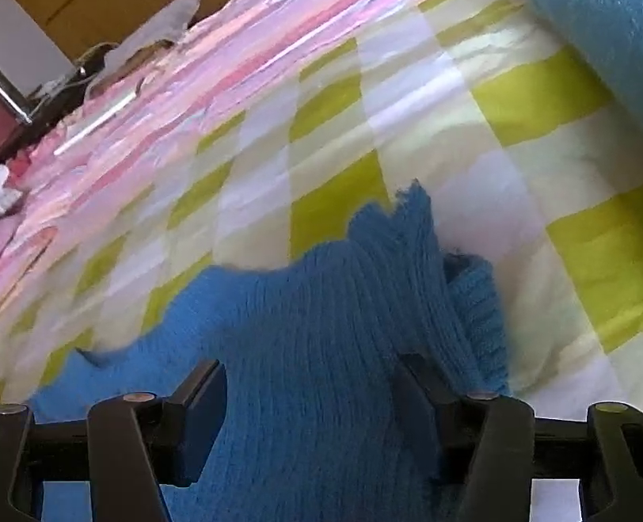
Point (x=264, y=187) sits 34.4 cm from the camera.
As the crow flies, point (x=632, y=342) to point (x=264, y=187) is 24.1 cm.
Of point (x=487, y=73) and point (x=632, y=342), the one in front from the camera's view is point (x=632, y=342).
